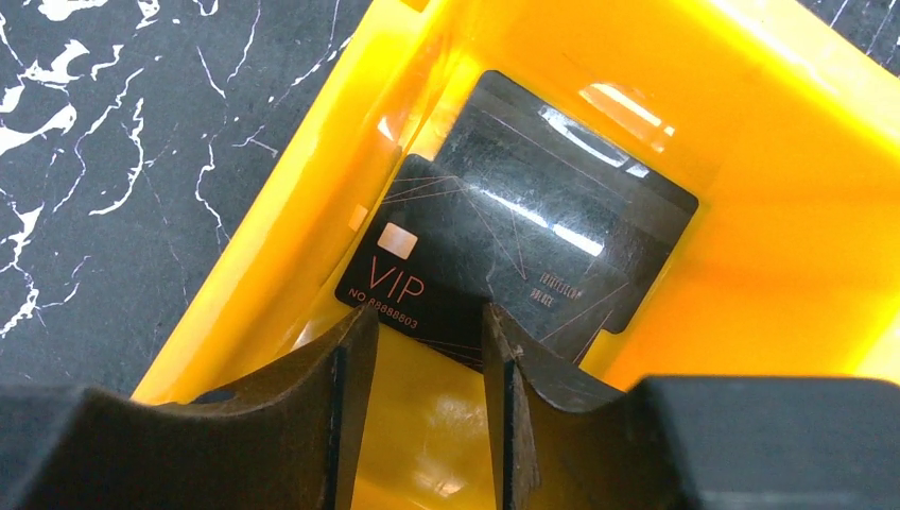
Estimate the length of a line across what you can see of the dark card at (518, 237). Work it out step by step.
Physical size ≈ 8.9 cm
Endpoints: (446, 354), (586, 129)
Size in the image = √((586 − 446)² + (354 − 129)²) = 265 px
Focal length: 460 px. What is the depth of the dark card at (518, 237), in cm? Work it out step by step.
Depth = focal length × physical size / size in the image = 460 × 8.9 / 265 = 15.4 cm
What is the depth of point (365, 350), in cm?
12.5
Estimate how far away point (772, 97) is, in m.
0.103
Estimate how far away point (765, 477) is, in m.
0.030
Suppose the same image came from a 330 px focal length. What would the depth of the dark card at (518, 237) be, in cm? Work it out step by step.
Depth = focal length × physical size / size in the image = 330 × 8.9 / 265 = 11.1 cm
